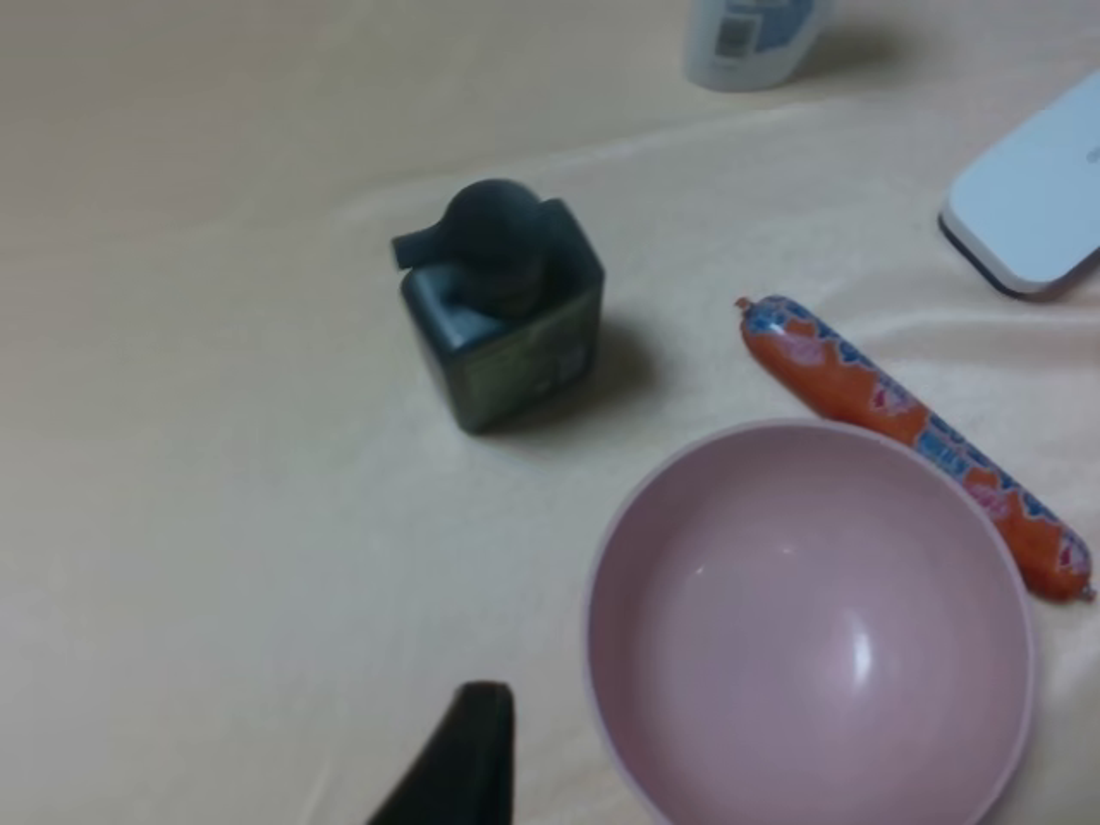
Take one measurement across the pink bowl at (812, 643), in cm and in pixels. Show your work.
True span ≈ 13.9 cm
Edges: (588, 623), (1028, 623)
Span in the image = 1028 - 588 = 440 px
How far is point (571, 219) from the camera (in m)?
0.339
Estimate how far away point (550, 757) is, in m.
0.380
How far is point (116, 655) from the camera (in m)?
0.392
